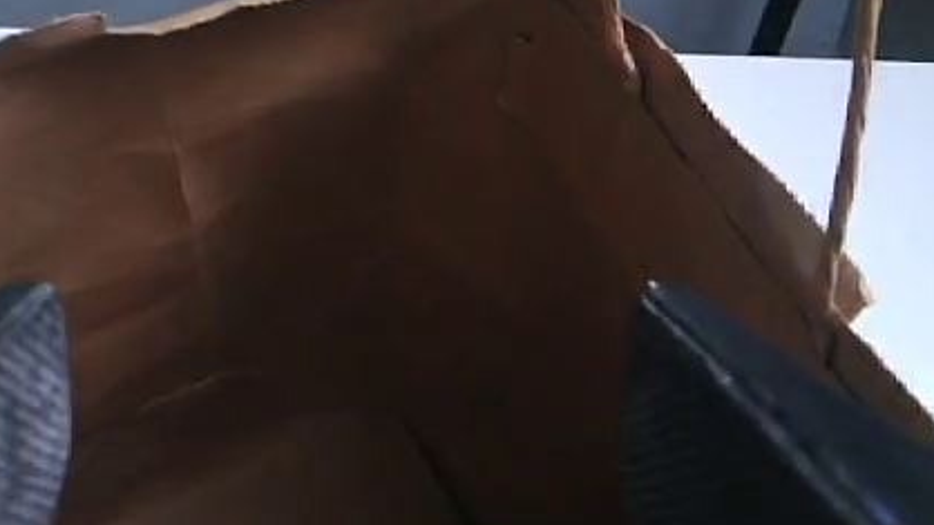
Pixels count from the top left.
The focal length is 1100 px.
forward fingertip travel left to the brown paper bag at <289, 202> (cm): 21.1
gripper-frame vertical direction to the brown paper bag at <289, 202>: down
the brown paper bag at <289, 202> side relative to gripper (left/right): left
